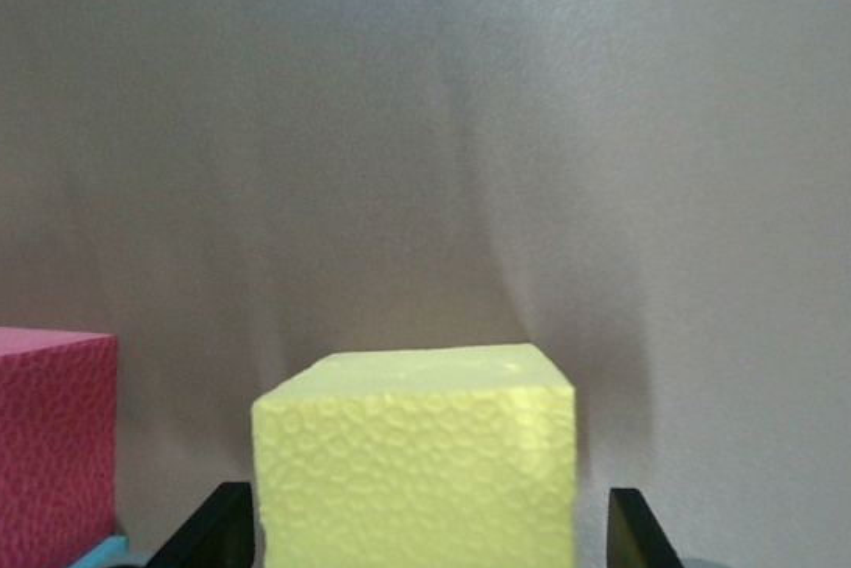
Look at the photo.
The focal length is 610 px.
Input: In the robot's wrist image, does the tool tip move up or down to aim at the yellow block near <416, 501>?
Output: up
